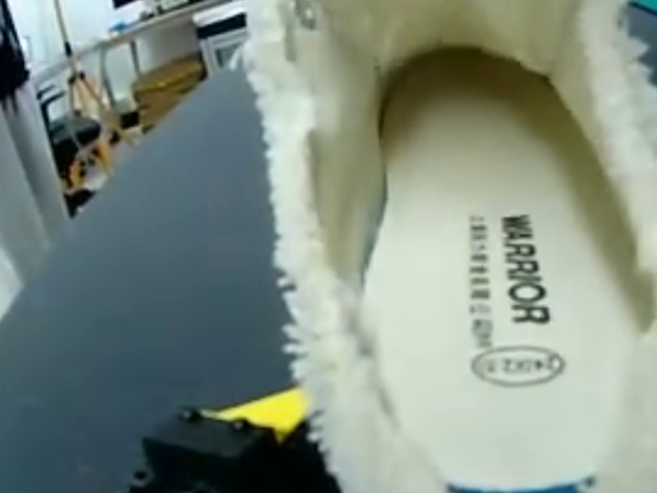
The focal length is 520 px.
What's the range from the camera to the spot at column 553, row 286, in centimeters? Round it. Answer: roughly 9 centimeters
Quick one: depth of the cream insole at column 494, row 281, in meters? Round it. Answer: roughly 0.10 meters
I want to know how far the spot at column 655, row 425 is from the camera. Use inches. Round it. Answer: roughly 2 inches
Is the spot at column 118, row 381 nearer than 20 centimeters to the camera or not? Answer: yep
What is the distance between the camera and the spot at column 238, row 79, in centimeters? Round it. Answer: roughly 49 centimeters
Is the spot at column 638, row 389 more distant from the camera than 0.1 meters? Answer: nope
